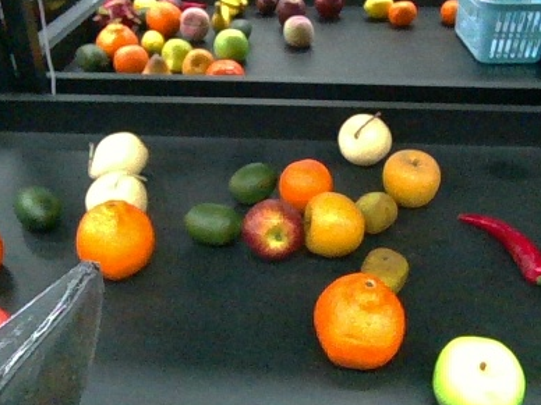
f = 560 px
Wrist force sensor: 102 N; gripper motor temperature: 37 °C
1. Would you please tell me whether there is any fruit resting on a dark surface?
Yes, there are many pieces of fruit resting on a dark surface.
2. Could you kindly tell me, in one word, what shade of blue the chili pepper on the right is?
Red
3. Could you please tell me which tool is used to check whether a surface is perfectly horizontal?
A spirit level.
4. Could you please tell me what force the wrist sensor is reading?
It reads 102 N.
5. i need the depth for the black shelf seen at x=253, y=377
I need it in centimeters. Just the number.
60.2
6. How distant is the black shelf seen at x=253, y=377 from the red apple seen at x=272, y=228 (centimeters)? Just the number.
19.4
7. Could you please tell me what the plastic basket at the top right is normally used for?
It is normally used for holding or carrying small items.
